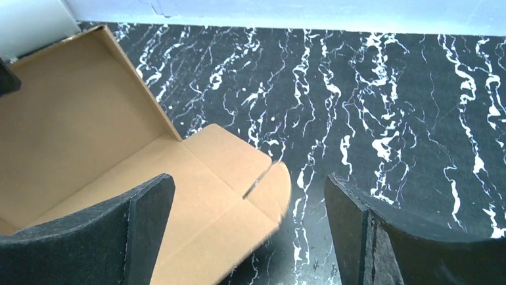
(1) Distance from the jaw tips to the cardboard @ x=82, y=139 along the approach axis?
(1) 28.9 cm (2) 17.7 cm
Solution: (2) 17.7 cm
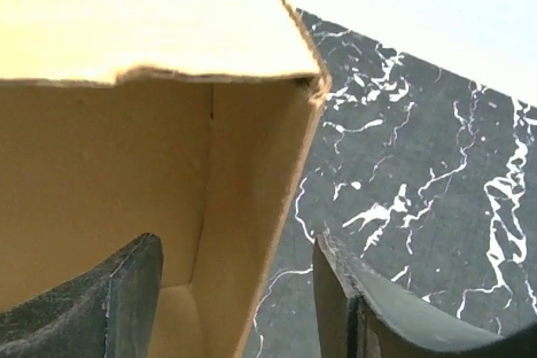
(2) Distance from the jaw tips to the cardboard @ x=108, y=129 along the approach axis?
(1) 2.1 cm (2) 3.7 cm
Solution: (2) 3.7 cm
